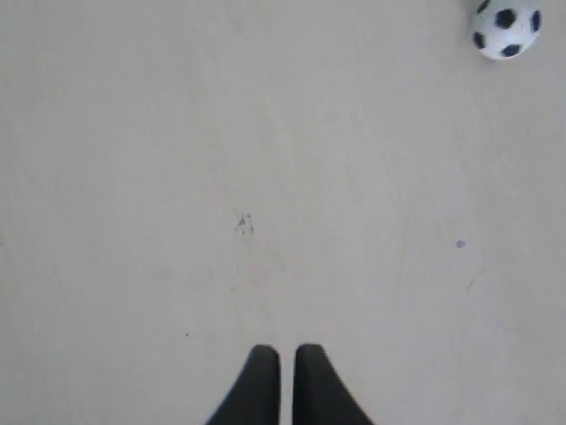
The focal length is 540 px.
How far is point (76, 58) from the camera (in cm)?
30.7
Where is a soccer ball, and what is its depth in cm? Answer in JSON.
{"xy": [507, 30], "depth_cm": 31.4}
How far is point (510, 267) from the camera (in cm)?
31.4
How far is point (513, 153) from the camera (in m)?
0.315
